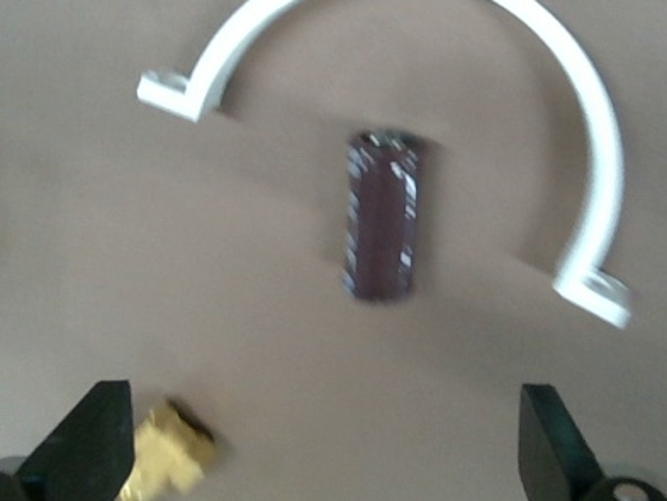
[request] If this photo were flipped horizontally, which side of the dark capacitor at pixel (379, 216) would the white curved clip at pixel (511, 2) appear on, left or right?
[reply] left
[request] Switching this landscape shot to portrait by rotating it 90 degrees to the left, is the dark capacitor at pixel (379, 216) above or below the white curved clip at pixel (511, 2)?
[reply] below
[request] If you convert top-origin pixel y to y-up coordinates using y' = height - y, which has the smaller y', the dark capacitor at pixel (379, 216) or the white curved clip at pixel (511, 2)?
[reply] the dark capacitor
